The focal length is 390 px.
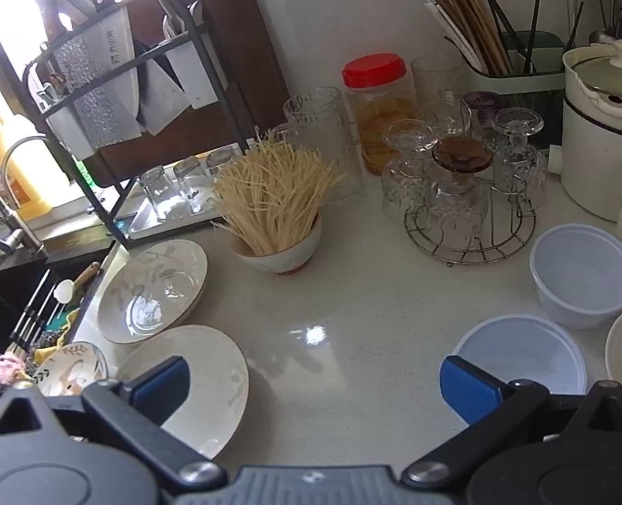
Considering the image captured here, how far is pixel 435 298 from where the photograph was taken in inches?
15.61

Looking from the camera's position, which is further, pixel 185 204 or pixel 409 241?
pixel 185 204

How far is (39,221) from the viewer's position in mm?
863

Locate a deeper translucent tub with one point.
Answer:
(582, 272)

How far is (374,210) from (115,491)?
19.83 inches

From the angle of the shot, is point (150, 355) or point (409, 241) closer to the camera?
point (150, 355)

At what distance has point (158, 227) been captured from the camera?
2.057ft

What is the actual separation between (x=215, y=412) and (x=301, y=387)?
9.3 cm

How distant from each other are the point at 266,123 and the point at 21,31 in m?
0.69

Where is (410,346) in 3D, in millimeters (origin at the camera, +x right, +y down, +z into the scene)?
(97, 91, 365)

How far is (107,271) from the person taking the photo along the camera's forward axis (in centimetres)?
62.1

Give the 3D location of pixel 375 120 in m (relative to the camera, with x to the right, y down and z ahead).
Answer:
(0.091, -0.186, 0.523)

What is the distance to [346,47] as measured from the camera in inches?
21.05

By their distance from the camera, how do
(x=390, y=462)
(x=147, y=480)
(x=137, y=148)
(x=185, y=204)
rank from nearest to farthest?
(x=147, y=480) < (x=390, y=462) < (x=137, y=148) < (x=185, y=204)

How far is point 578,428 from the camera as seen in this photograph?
57 mm

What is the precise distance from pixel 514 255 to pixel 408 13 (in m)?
0.38

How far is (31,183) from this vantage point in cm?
77.1

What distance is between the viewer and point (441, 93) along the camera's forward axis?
476 mm
